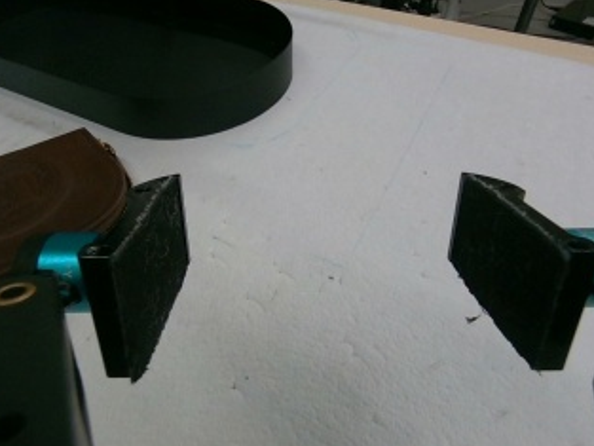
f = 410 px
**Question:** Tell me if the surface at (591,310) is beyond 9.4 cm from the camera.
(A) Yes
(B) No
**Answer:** (A) Yes

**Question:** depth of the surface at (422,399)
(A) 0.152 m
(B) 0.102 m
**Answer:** (A) 0.152 m

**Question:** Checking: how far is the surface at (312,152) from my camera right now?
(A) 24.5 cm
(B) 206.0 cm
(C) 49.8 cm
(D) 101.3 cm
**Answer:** (A) 24.5 cm

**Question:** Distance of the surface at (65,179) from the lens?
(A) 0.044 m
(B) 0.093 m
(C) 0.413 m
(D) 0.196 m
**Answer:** (D) 0.196 m

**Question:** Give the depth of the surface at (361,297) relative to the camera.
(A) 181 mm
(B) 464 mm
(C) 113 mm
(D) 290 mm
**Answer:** (A) 181 mm

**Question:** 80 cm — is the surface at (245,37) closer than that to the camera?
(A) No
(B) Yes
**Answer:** (B) Yes

